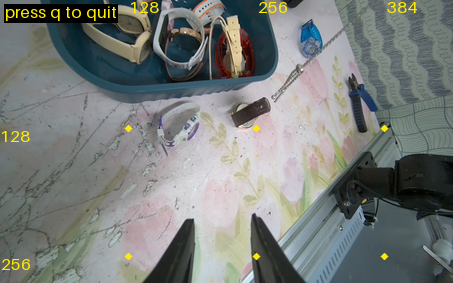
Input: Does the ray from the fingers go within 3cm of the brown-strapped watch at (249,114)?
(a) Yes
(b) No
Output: (b)
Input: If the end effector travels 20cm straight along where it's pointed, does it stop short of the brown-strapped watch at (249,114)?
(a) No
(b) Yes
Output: (a)
